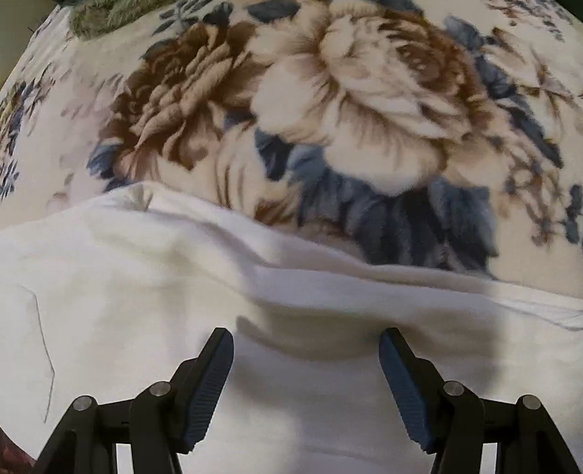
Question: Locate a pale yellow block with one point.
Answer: I don't see any pale yellow block in this image.

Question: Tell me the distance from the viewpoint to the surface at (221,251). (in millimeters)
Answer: It's roughly 149 mm from the lens.

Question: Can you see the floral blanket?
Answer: Yes

